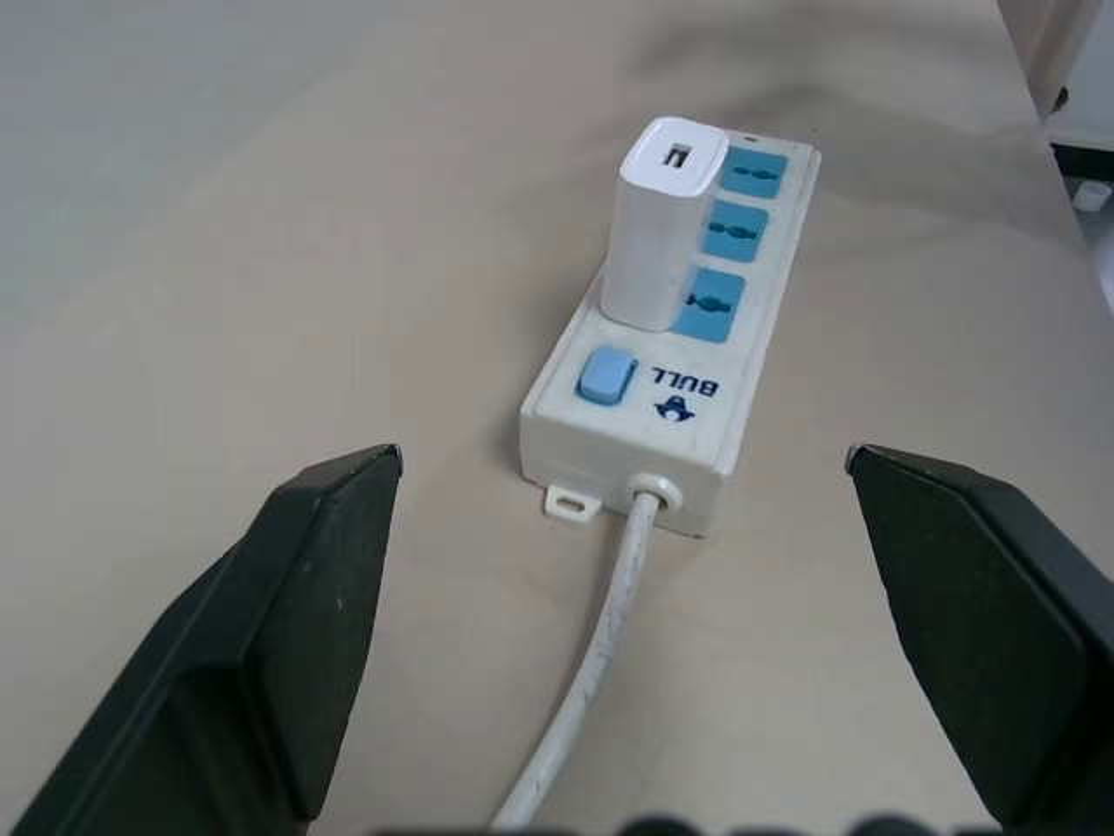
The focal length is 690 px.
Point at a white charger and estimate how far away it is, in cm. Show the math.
Pixel: (671, 169)
Opposite edges: (629, 325), (685, 118)
Size in pixels = sqrt((685 - 629)^2 + (325 - 118)^2) = 214 px
Physical size: about 5.7 cm
Distance = focal length * physical size / size in pixels = 690 * 5.7 / 214 = 18.4 cm
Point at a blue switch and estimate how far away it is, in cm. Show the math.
Pixel: (604, 378)
Opposite edges: (584, 365), (627, 385)
Size in pixels = sqrt((627 - 584)^2 + (385 - 365)^2) = 47 px
Physical size: about 1.3 cm
Distance = focal length * physical size / size in pixels = 690 * 1.3 / 47 = 19.1 cm
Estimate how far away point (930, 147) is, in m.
0.310
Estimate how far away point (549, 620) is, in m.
0.171
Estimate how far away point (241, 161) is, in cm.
29.7
